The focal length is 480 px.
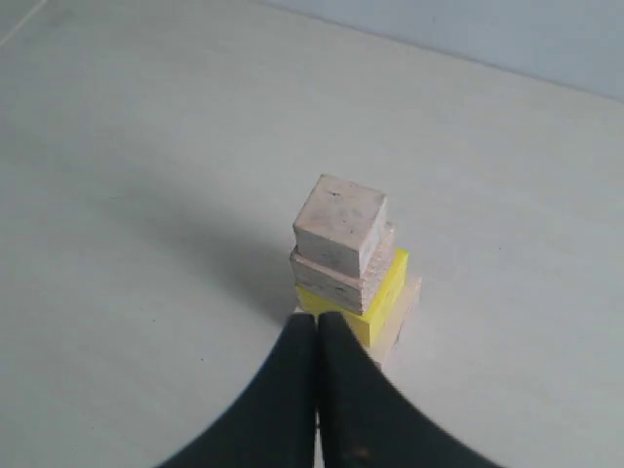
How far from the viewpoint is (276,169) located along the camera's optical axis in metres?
0.572

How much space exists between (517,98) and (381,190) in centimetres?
20.3

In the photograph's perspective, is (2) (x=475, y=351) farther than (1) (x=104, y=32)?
No

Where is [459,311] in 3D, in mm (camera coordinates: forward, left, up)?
(457, -141, -91)

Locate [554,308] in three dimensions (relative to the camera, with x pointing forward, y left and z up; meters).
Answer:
(0.446, -0.224, -0.086)

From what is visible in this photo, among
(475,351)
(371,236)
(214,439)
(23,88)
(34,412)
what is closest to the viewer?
(214,439)

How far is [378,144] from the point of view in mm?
568

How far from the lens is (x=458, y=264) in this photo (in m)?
0.480

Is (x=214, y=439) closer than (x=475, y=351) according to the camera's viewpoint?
Yes

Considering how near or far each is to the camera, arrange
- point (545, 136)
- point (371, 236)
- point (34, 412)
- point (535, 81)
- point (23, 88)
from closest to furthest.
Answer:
point (371, 236) → point (34, 412) → point (545, 136) → point (535, 81) → point (23, 88)

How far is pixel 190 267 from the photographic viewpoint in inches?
20.62

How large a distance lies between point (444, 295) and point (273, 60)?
397mm

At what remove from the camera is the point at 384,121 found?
0.585 m

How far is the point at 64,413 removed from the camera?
465mm

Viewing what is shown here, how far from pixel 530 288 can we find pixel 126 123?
52.9cm

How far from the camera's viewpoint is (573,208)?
0.494 meters

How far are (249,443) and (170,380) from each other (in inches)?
17.26

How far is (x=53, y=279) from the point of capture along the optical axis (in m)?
0.542

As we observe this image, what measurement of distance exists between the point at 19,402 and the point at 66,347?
0.064 meters

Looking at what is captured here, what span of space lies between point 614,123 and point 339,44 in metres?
0.349

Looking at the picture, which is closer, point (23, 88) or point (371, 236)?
point (371, 236)

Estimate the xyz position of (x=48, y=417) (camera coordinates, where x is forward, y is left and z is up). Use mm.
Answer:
(466, 252, -195)

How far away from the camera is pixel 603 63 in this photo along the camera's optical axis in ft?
1.722
